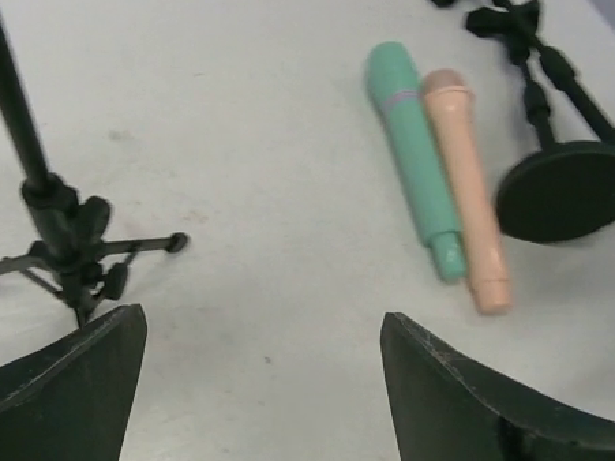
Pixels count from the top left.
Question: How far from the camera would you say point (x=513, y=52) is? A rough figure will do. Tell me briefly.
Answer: The depth at point (x=513, y=52) is 59 centimetres.

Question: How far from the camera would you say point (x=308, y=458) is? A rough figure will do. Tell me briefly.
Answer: The depth at point (x=308, y=458) is 35 centimetres.

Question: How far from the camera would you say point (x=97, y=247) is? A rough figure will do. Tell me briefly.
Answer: The depth at point (x=97, y=247) is 29 centimetres.

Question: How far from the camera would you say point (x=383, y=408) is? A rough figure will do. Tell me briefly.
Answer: The depth at point (x=383, y=408) is 38 centimetres.

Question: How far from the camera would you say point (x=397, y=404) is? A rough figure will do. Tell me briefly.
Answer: The depth at point (x=397, y=404) is 13 centimetres.

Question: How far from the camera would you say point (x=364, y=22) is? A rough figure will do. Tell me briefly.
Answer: The depth at point (x=364, y=22) is 59 centimetres.

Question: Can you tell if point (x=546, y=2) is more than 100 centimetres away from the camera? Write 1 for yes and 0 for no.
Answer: 0

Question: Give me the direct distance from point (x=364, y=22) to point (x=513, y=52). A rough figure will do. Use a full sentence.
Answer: Point (x=513, y=52) lies at a distance from point (x=364, y=22) of about 16 centimetres.

